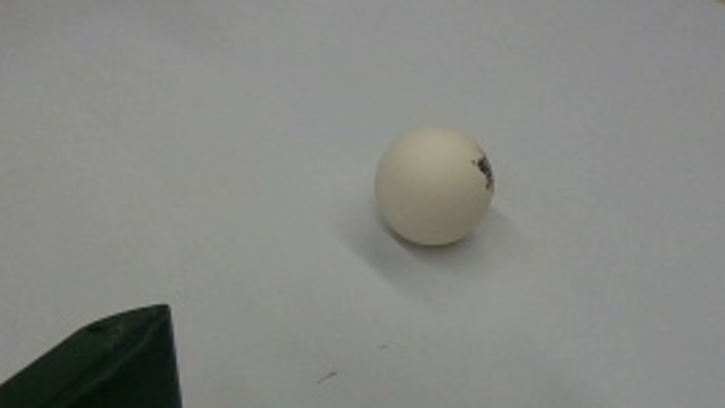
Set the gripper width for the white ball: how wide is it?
About 0.038 m
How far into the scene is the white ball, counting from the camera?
About 0.185 m
